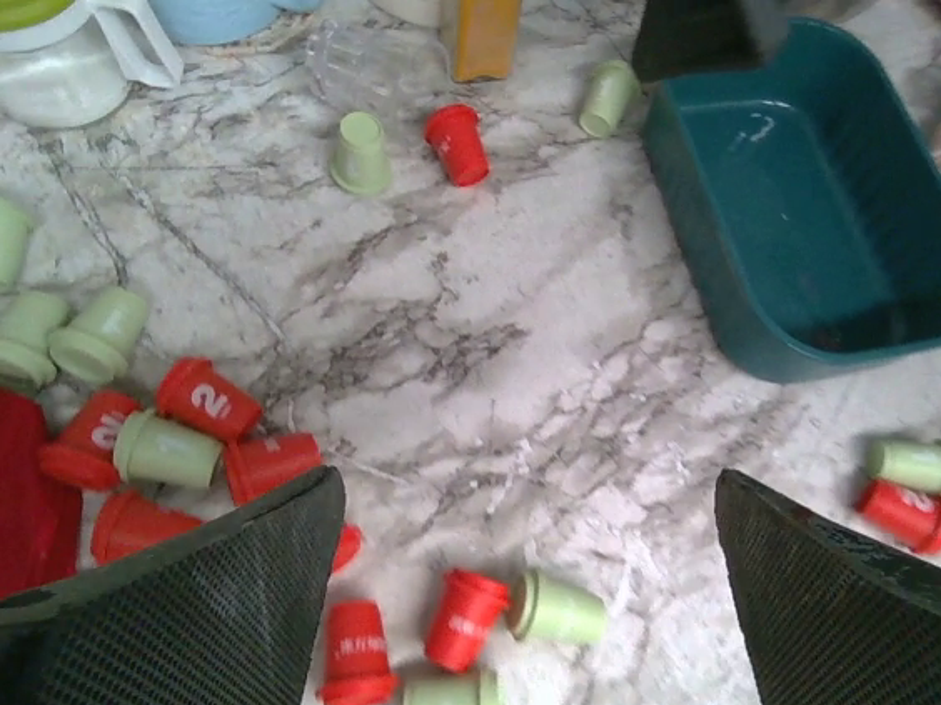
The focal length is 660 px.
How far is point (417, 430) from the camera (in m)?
0.359
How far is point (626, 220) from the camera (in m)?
0.432
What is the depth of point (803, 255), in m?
0.441
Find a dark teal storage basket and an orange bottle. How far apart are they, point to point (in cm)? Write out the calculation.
Dark teal storage basket: pixel (836, 262), depth ≈ 44.4 cm
Orange bottle: pixel (479, 29), depth ≈ 40.8 cm
Gap in the image plane ≈ 27.8 cm
Depth gap = 44.4 − 40.8 = 3.6 cm
Straight-line distance = √(gap in the image plane² + depth gap²) = √(27.8² + 3.6²) = 28.0 cm
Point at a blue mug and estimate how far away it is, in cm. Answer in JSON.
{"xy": [187, 25], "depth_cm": 39.7}
